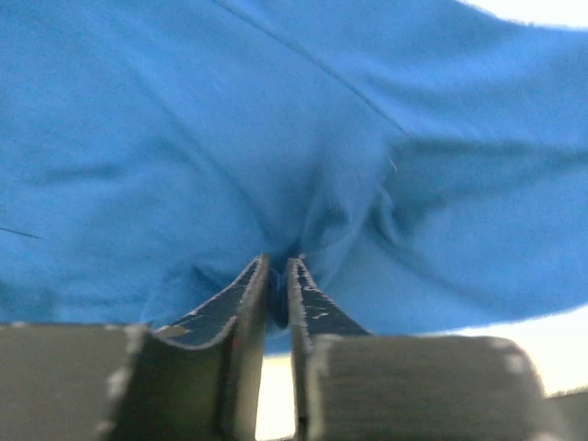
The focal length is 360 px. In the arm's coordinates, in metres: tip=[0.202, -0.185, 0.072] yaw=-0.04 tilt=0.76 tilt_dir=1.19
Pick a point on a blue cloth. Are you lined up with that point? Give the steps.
Blue cloth: at (397, 141)
Spot straight below the gripper: (252, 237)
Error right in the image ≈ 0.083 m
Error up in the image ≈ 0.053 m
Image right, in the arm's axes = (cos(yaw), sin(yaw)) = (cos(-0.04), sin(-0.04)) = (0.999, -0.040)
Image up, in the arm's axes = (-sin(yaw), cos(yaw)) = (0.040, 0.999)
Move = error right × image right + error up × image up = 0.083 × (0.999, -0.040) + 0.053 × (0.040, 0.999) = (0.085, 0.050) m
Target = tip + move = (0.202, -0.185) + (0.085, 0.050) = (0.287, -0.135) m
Length of the move = √(0.085² + 0.050²) = 0.099 m
Lined up (within 0.02 m)? 0.099 ≥ 0.02, so no
